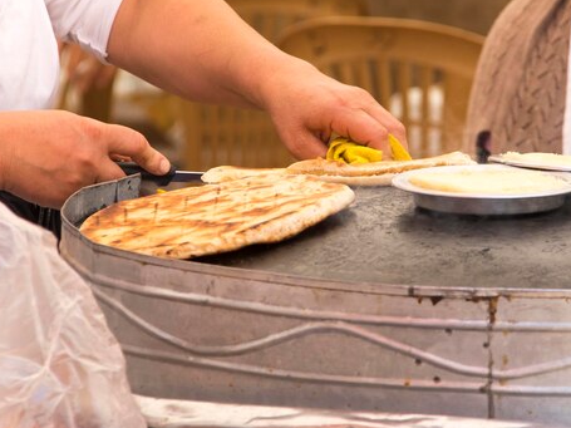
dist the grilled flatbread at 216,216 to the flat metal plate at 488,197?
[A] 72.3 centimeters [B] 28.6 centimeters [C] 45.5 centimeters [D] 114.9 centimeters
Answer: B
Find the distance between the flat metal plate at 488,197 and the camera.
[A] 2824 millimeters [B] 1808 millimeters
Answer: B
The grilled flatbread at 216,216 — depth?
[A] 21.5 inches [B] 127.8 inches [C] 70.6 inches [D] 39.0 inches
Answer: C
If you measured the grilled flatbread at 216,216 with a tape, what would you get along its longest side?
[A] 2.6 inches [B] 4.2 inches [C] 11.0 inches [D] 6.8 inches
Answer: C
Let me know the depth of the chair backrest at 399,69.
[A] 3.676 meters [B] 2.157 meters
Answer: A
